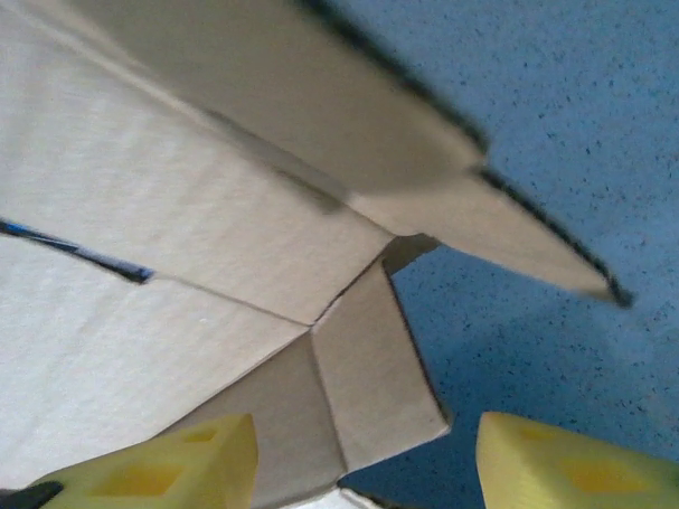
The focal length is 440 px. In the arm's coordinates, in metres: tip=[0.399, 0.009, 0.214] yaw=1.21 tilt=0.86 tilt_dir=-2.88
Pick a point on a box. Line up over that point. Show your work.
Box: at (232, 148)
Spot straight below the gripper: (407, 425)
Offset right in the picture ≈ -0.015 m
Offset up in the picture ≈ 0.059 m
Picture right, in the arm's axes = (cos(yaw), sin(yaw)) = (cos(1.21), sin(1.21)) = (0.353, 0.936)
Picture up, in the arm's axes = (-sin(yaw), cos(yaw)) = (-0.936, 0.353)
Move = offset right × picture right + offset up × picture up = -0.015 × (0.353, 0.936) + 0.059 × (-0.936, 0.353) = (-0.061, 0.007) m
Target = tip + move = (0.399, 0.009) + (-0.061, 0.007) = (0.338, 0.016) m
Distance to move = √((-0.061)² + 0.007²) = 0.061 m
Already lined up (within 0.02 m)? 0.061 ≥ 0.02, so no
